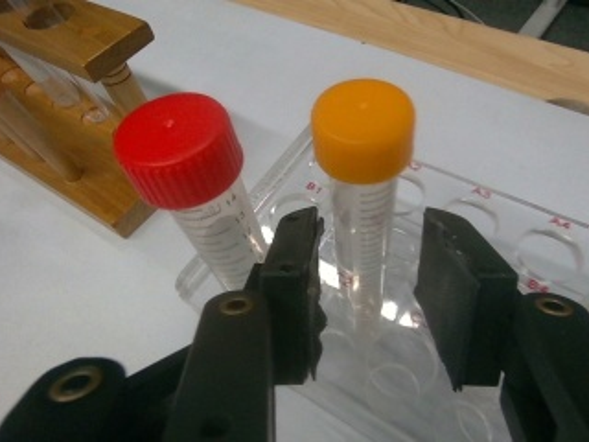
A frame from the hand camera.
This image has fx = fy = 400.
the wooden rack seen at (43, 56) / the orange-capped tube seen at (363, 174) distance (centimetres) = 17.1
the red-capped tube seen at (183, 174) / the spot at (562, 26) distance (centimetres) = 163.4
depth at the spot at (372, 83) (centimetres) = 8.1
farthest of the orange-capped tube seen at (363, 174) and the wooden rack seen at (43, 56) = wooden rack
sensor-to-red-capped tube seen at (183, 174) distance (centimetres) = 6.9
